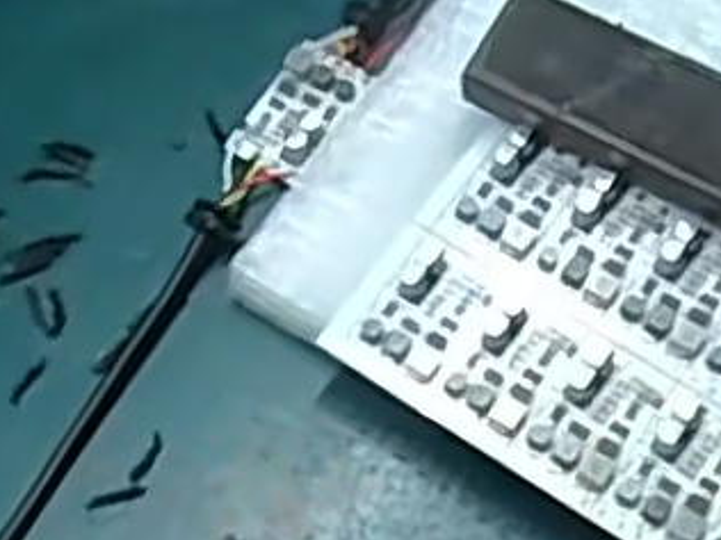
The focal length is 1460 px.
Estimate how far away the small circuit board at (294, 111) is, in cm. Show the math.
Edge pixels: (338, 39), (227, 187)
True span ~ 4.9 cm
Span in the image = sqrt((338 - 227)**2 + (187 - 39)**2) = 185 px
Depth = focal length * true span / span in the image = 1460 * 4.9 / 185 = 38.7 cm
